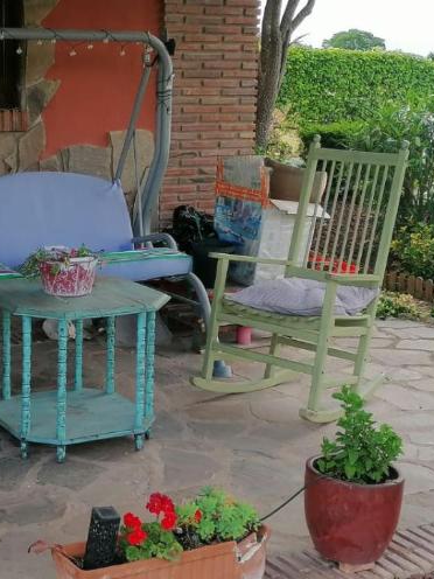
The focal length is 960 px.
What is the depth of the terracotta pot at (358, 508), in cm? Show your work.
Edge pixels: (310, 458), (373, 563)
True size ~ 35.5 cm
Size in the image = sqrt((373 - 310)**2 + (563 - 458)**2) = 122 px
Depth = focal length * true size / size in the image = 960 * 35.5 / 122 = 279.3 cm
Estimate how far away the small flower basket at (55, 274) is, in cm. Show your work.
Edge pixels: (20, 269), (96, 273)
True size ~ 29.5 cm
Size in the image = sqrt((96 - 20)**2 + (273 - 269)**2) = 76 px
Depth = focal length * true size / size in the image = 960 * 29.5 / 76 = 372.6 cm
